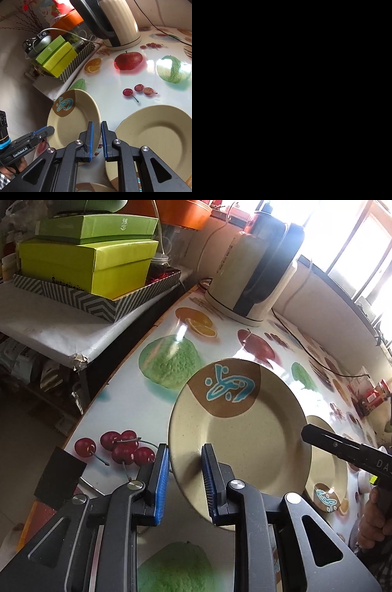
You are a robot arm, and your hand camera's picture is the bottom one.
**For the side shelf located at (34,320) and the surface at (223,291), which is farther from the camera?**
The surface at (223,291) lies farther out.

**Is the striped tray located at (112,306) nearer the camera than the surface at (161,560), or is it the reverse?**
The surface at (161,560) is in front.

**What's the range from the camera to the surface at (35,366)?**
354 millimeters, roughly.

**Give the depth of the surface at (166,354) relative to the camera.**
About 216 millimeters from the camera.

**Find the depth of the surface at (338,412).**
Estimated at 330 millimeters.

